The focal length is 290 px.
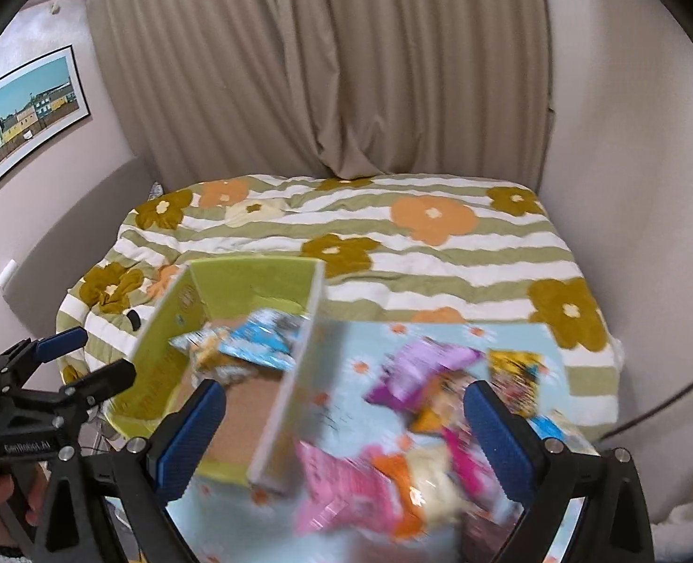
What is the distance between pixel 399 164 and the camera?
1.32 m

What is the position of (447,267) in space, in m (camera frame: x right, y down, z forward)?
(0.298, -0.045, 0.814)

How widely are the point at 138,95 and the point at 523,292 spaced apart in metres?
1.99

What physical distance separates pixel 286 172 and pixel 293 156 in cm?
10.2

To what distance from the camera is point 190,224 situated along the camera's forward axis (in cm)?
113.7

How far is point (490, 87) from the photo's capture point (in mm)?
982

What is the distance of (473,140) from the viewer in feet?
3.89

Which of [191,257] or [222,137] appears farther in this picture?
[222,137]

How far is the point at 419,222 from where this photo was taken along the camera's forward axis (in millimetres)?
962

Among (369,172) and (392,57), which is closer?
(392,57)

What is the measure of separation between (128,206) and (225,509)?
158.1 centimetres

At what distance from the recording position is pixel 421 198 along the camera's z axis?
1.03 meters

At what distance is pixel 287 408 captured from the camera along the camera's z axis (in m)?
0.28

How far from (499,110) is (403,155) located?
21.73 inches

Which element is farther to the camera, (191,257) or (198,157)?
(198,157)

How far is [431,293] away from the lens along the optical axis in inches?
30.13

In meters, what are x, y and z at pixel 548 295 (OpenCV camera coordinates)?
(0.575, 0.029, 0.675)

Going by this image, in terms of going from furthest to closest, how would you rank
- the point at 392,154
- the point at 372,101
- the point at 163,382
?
1. the point at 392,154
2. the point at 372,101
3. the point at 163,382

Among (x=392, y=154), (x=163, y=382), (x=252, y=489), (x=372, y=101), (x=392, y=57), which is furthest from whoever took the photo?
(x=392, y=154)

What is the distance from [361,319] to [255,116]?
113.8 cm

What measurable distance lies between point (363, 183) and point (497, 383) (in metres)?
1.06

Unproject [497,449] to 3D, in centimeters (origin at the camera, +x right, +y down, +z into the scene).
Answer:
(5.0, 5.4, 7.3)

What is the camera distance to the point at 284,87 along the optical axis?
3.506ft
